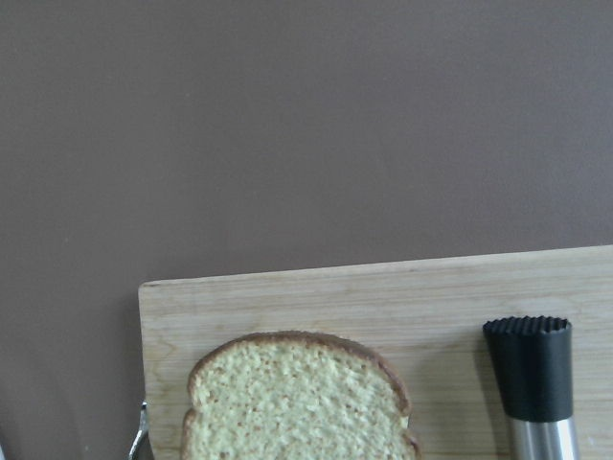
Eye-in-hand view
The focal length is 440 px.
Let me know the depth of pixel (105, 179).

The camera depth at pixel (105, 179) is 26.4 centimeters.

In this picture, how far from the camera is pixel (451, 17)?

From where the picture was taken, pixel (451, 17) is about 22.4 centimeters away.

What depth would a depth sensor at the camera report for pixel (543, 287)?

The estimated depth of pixel (543, 287) from the camera is 19.3 centimeters.

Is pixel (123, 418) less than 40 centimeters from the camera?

yes

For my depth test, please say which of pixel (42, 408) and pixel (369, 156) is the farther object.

Measured from the camera, the farther of pixel (42, 408) and pixel (369, 156) is pixel (42, 408).

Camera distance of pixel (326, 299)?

The distance between the lens and pixel (326, 299) is 21.3 centimeters.

